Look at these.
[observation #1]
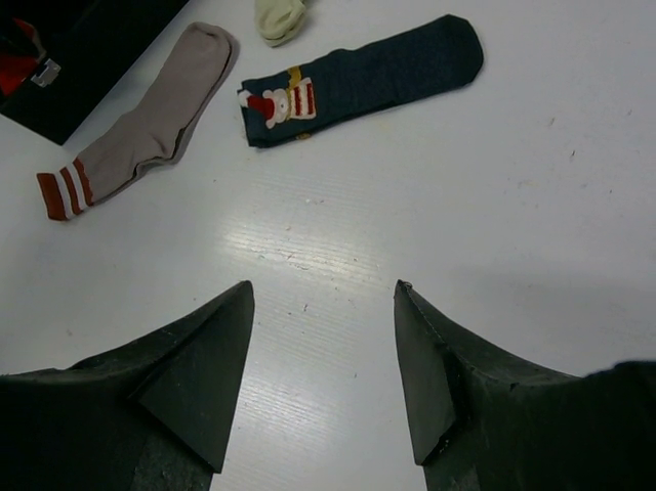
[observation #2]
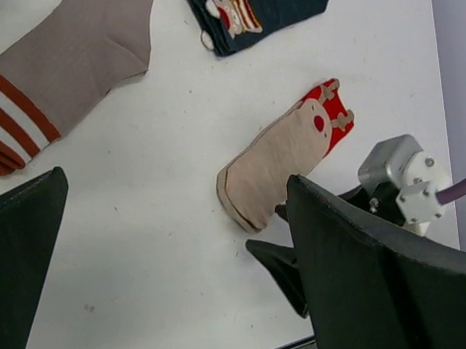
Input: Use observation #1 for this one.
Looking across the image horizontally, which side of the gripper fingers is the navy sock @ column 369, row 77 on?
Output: right
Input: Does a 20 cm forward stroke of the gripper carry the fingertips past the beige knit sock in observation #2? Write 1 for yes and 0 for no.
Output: 1
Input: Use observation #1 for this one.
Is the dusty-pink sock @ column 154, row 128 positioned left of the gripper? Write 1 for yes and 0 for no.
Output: 1
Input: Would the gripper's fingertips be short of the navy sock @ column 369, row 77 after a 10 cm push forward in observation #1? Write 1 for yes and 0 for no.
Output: 1
